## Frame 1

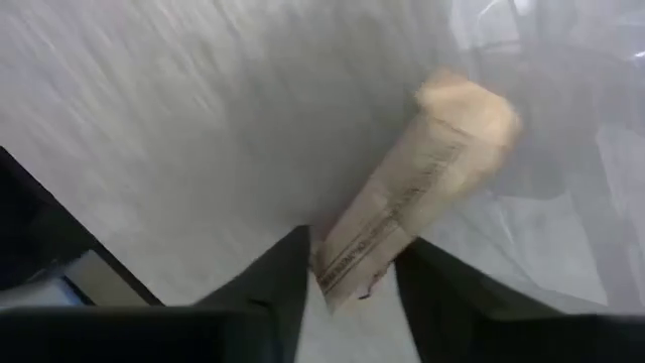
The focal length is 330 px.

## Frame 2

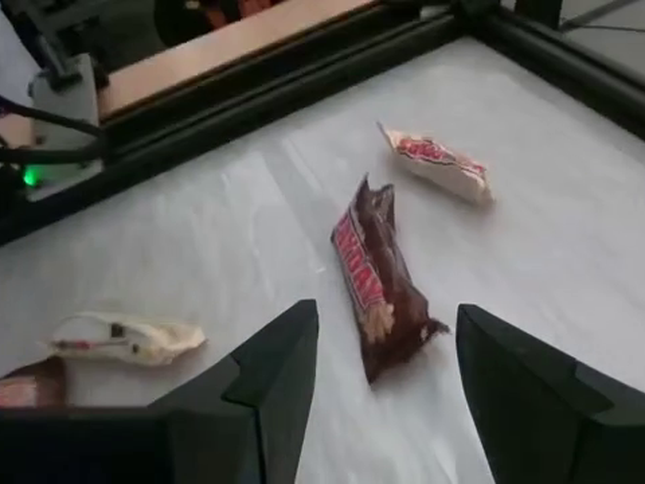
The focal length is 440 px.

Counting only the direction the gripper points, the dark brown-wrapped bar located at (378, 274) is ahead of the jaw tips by 6.0 centimeters.
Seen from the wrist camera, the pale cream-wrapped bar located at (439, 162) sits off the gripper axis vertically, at 1.8 centimeters up.
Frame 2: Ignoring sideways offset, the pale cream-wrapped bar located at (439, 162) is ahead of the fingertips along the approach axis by 12.0 centimeters.
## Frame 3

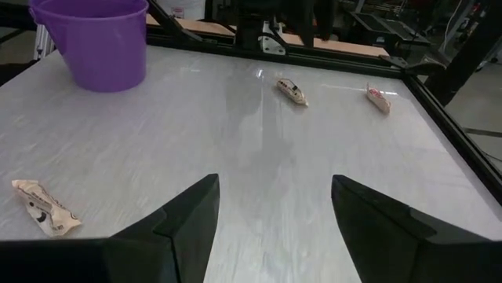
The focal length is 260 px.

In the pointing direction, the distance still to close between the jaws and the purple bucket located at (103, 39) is 26.5 centimeters.
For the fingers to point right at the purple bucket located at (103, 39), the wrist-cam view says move up.
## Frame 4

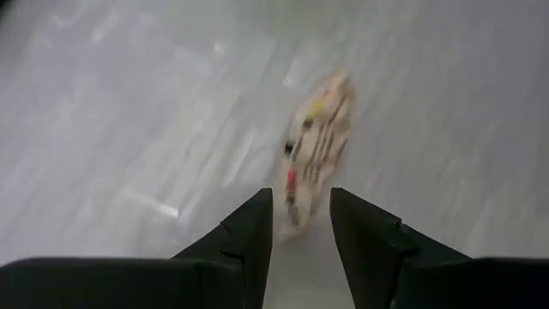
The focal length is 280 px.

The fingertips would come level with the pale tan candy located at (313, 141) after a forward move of 3.4 centimeters.
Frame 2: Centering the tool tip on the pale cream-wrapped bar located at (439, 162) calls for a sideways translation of 3.3 centimeters right.
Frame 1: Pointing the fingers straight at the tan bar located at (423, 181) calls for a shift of 1.6 centimeters right and 2.6 centimeters up.
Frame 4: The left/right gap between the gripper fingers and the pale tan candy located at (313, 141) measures 0.8 centimeters right.
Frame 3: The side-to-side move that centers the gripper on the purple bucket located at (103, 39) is 20.8 centimeters left.
